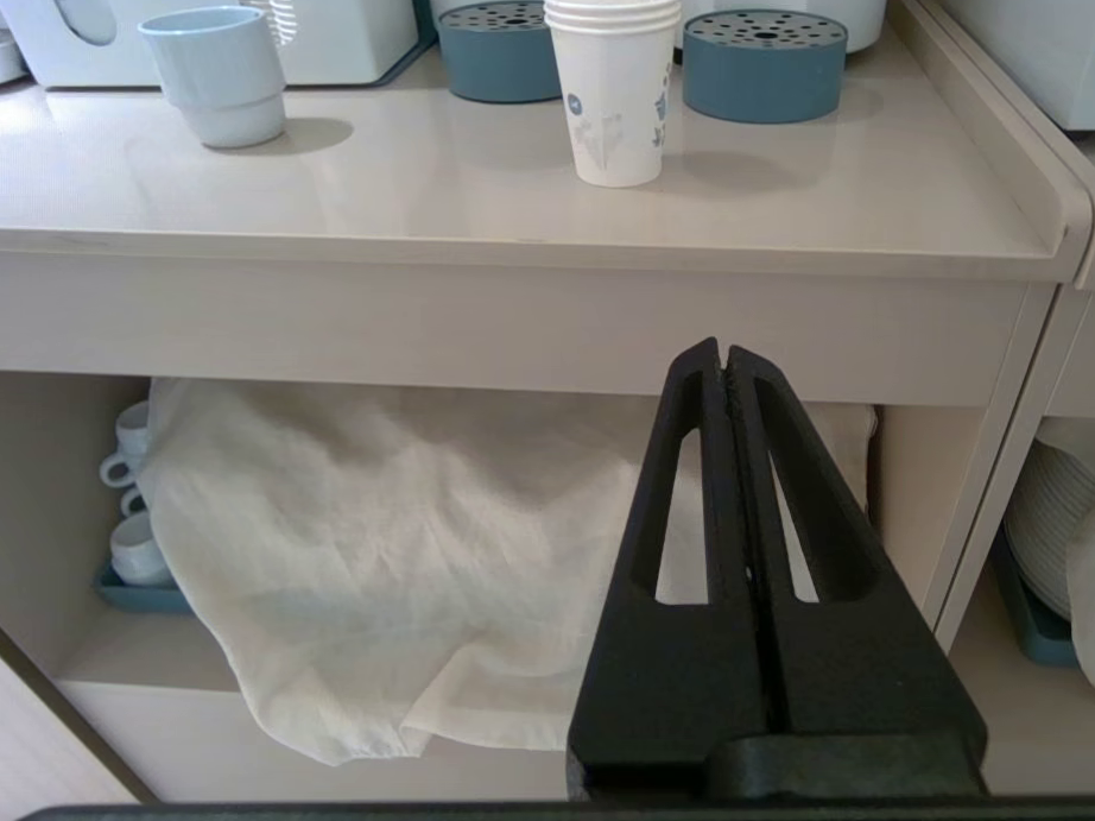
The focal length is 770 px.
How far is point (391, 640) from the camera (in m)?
0.758
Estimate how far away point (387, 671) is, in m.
0.747
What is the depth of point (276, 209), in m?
0.442
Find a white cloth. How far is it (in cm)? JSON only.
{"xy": [388, 519], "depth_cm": 71.0}
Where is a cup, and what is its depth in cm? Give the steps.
Location: (209, 40)
Edge pixels: (164, 92), (278, 59)
Apparent size = sqrt((278 - 164)^2 + (92 - 59)^2) = 119 px
True size: about 7.2 cm
Distance from the camera = focal length * true size / apparent size = 770 * 7.2 / 119 = 46.6 cm
